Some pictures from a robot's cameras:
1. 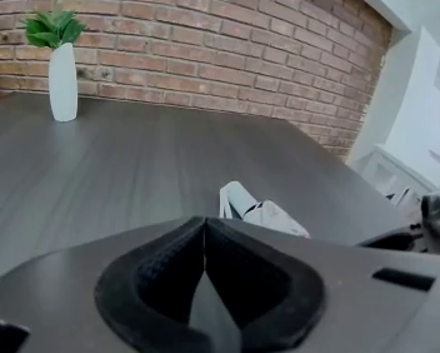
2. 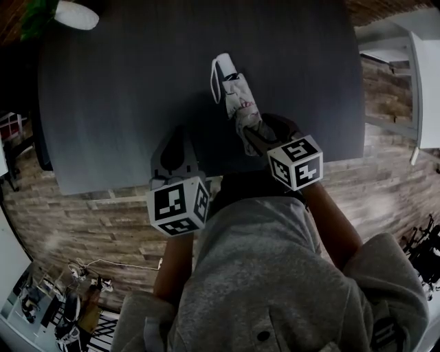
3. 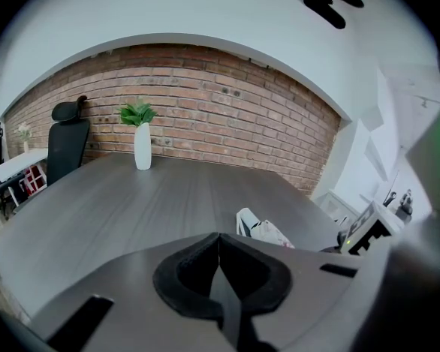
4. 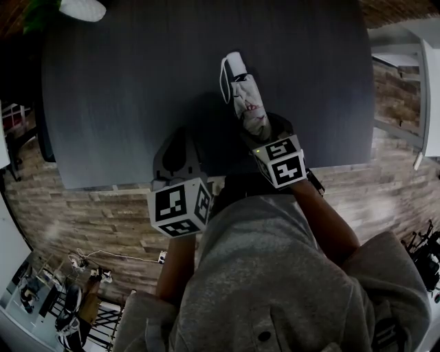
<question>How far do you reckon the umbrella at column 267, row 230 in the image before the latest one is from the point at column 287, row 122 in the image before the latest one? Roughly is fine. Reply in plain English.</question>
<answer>~785 mm</answer>
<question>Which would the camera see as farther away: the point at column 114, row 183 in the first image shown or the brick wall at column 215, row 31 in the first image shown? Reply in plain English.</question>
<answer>The brick wall at column 215, row 31 in the first image shown, I'd say.</answer>
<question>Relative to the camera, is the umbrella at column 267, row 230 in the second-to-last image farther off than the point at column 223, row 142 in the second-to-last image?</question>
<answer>No</answer>
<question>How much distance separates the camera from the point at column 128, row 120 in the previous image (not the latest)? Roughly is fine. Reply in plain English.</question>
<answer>344 mm or so.</answer>
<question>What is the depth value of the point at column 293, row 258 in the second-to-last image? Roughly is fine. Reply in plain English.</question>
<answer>The depth is 56 mm.</answer>
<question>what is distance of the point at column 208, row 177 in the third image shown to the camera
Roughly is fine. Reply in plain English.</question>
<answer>Maybe 519 mm.</answer>
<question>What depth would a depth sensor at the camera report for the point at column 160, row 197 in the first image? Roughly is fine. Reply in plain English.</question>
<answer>Depth: 309 mm.</answer>
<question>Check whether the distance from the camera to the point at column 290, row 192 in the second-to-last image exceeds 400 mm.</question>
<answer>Yes</answer>
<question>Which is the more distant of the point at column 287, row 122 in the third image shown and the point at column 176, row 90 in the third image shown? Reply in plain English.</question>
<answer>The point at column 287, row 122 in the third image shown sits farther back.</answer>
